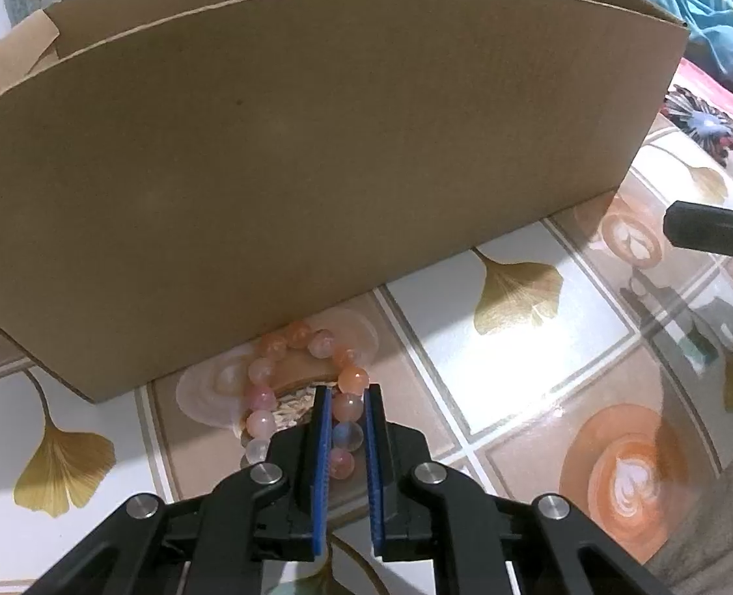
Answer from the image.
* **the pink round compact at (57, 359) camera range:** not found
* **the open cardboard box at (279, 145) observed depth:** 3.2 inches
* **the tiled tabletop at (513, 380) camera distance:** 5.3 inches
